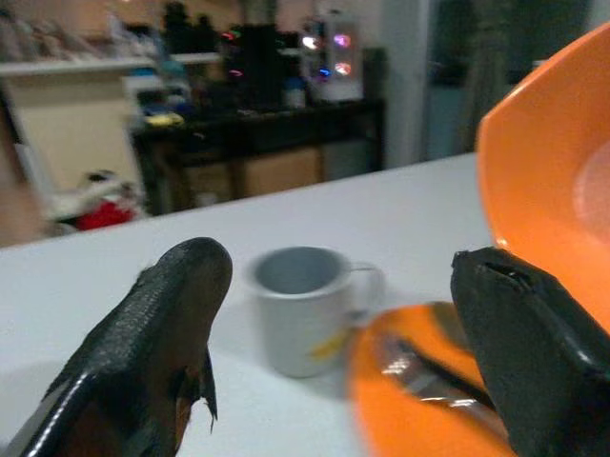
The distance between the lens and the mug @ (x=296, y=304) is 11.1 inches.
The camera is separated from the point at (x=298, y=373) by 12.0 inches.
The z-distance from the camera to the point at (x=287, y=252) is 13.2 inches.
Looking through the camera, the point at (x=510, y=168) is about 8.9 inches away.
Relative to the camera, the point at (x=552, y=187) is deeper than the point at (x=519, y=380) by 6.3 inches.
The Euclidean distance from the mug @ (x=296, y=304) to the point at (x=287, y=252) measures 2.5 inches.
